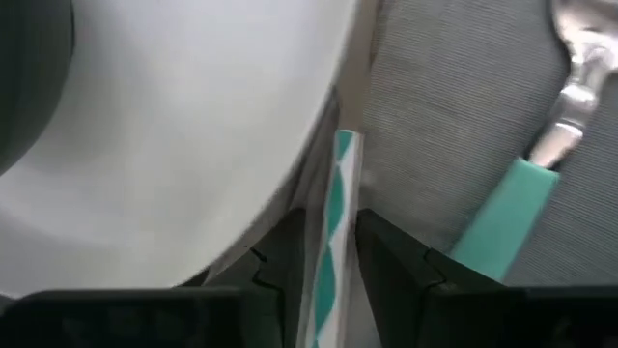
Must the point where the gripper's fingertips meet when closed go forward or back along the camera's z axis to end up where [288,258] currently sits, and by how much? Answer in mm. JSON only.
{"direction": "back", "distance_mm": 38}

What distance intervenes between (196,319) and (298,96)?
74 mm

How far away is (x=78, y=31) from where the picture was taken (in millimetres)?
118

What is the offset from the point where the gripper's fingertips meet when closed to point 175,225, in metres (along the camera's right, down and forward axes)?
(-0.063, 0.003, 0.015)

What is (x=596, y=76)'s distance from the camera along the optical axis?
76 mm

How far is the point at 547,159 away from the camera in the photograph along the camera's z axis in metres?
0.083

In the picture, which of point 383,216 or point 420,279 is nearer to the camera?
point 420,279

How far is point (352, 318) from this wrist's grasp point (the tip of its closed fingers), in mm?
34

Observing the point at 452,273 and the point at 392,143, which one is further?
the point at 392,143

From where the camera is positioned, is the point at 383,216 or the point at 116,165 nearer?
the point at 383,216

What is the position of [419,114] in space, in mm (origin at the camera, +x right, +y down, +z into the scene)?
(32, -17, 91)

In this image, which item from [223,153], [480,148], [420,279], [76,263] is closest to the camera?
[420,279]

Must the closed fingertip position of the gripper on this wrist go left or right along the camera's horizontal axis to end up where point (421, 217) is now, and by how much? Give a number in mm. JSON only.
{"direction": "right", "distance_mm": 25}

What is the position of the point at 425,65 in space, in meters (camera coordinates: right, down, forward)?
(0.033, -0.030, 0.088)

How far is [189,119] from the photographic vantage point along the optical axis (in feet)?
0.365

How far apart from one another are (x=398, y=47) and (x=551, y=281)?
81mm

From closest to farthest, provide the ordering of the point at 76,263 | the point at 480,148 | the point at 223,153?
the point at 480,148
the point at 223,153
the point at 76,263

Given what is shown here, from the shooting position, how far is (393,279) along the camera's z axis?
0.234 feet

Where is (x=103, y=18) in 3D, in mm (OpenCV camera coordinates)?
(-74, -56, 113)

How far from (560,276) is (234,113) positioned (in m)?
0.110

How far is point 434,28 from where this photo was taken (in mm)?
85

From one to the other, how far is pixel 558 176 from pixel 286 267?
0.077 m

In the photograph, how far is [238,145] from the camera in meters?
0.107

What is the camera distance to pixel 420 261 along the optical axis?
6.8cm

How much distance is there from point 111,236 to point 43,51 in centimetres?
7.6

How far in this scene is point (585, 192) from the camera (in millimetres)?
83

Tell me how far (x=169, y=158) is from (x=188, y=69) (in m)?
0.034
